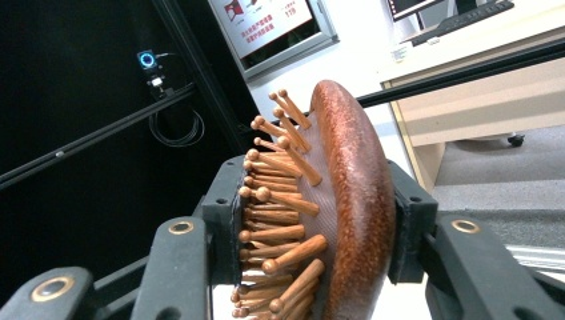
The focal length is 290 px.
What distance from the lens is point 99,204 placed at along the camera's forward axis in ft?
3.833

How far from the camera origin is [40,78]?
3.418ft

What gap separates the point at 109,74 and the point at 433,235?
140.7cm

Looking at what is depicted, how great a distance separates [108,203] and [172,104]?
513 mm

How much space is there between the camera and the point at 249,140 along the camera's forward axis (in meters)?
1.527

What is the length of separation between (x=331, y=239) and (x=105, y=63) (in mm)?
1404

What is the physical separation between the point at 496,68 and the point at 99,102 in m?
1.383

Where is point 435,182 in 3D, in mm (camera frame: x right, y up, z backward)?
(848, -117, -1584)

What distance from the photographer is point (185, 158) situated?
145.4 centimetres

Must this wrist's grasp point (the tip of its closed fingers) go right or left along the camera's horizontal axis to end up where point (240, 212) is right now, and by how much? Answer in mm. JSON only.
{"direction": "left", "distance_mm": 21}

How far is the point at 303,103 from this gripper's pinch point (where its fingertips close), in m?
1.440

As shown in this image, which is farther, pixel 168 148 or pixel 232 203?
pixel 168 148

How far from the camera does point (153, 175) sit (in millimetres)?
1339

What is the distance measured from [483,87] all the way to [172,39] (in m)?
1.336

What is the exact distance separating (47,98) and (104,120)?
195 mm

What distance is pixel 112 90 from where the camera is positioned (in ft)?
3.963

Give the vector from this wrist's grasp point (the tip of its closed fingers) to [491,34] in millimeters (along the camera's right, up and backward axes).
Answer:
(697, 434, -852)

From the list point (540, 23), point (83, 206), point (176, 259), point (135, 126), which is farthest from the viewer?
point (135, 126)

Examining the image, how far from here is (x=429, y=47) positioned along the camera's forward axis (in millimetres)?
1117

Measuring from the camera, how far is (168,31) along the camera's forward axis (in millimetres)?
1341

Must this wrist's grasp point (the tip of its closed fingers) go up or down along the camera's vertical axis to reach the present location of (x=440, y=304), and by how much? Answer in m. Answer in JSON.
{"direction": "down", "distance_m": 0.029}

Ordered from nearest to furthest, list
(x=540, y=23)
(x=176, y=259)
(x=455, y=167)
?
1. (x=176, y=259)
2. (x=540, y=23)
3. (x=455, y=167)

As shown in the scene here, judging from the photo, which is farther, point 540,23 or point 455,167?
point 455,167

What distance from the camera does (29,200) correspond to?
3.285 ft

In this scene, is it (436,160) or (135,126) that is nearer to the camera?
(135,126)

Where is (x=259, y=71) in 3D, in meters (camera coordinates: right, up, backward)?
(-0.116, 0.478, -1.546)

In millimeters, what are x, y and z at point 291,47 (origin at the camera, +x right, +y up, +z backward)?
(49, 540, -1375)
